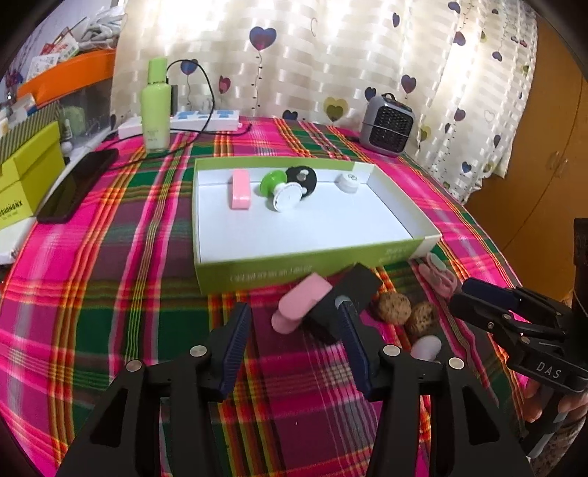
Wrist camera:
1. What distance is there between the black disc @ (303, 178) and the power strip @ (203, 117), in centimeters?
Roughly 27.1cm.
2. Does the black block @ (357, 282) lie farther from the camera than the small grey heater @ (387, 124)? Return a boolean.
False
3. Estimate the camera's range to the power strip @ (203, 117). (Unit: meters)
About 0.347m.
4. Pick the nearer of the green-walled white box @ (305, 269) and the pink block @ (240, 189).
The nearer one is the green-walled white box.
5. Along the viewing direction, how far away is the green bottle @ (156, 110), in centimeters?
23.3cm from the camera.
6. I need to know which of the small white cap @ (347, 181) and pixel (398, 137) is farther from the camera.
The more distant is pixel (398, 137).
